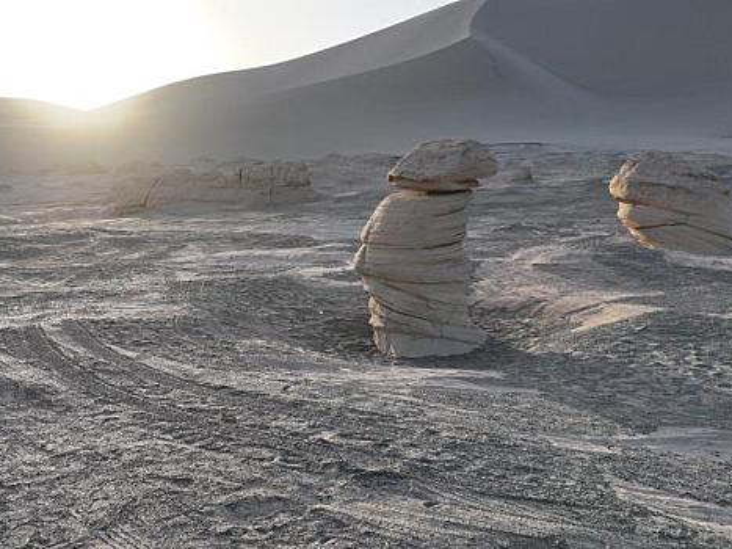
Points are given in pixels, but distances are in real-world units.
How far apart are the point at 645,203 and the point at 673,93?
5052cm

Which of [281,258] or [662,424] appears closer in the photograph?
[662,424]

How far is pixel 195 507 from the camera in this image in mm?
4559

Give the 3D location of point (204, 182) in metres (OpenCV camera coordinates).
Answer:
(-4.10, -2.33, 22.76)

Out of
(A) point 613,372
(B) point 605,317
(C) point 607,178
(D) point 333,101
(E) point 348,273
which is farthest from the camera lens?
(D) point 333,101

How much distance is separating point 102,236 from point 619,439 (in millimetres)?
12662

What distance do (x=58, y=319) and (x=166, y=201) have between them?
13534 millimetres

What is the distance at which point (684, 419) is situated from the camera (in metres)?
6.25

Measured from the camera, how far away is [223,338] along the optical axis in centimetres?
852

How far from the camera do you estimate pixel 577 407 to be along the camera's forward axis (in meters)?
6.49

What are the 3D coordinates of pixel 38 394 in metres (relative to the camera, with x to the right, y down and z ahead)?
(-2.39, 0.88, 6.49)

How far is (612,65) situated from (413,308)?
59966mm

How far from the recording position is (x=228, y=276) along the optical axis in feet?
37.6

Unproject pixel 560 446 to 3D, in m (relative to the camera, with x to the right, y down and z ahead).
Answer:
(1.18, 1.04, 5.55)

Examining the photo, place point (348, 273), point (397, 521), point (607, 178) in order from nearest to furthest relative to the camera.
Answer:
point (397, 521) < point (348, 273) < point (607, 178)

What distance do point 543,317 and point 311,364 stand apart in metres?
2.96

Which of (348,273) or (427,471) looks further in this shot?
(348,273)

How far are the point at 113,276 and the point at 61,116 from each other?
71.7 meters

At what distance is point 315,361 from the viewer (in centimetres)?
783

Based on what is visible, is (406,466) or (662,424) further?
(662,424)

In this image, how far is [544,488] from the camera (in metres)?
4.87

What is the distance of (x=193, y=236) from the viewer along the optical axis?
53.4 ft

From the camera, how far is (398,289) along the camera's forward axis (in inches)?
344
